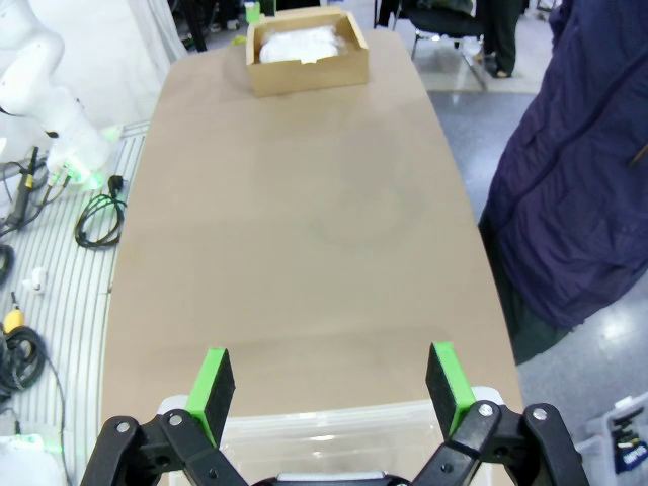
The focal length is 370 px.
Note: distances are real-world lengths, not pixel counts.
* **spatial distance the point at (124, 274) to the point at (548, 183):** 27.2 in.
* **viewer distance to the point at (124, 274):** 21.6 in.
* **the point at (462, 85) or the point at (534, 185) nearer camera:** The point at (534, 185).
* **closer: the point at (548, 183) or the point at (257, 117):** The point at (548, 183).
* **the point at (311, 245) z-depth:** 21.6 in.
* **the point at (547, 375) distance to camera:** 49.6 in.
